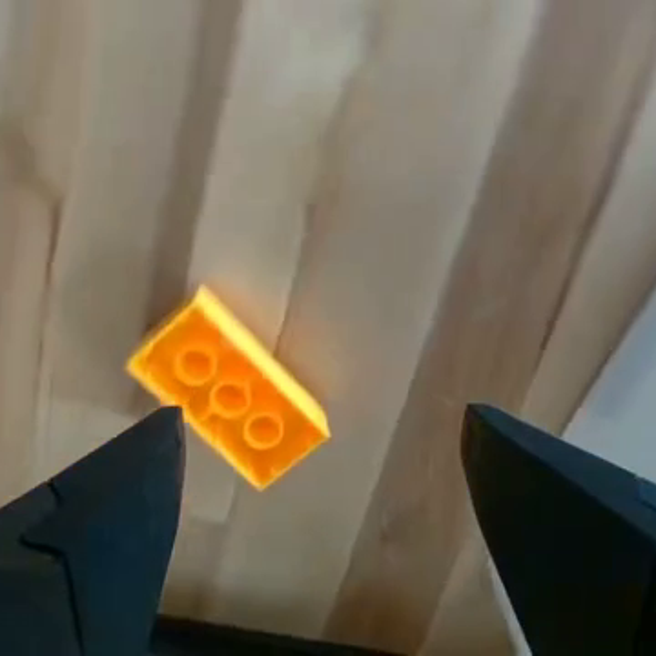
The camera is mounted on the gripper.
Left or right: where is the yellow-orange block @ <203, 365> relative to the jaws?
left
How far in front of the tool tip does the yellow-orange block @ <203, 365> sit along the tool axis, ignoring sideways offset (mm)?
78 mm
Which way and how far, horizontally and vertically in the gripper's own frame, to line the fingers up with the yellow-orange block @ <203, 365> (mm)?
left: 33 mm and down: 22 mm
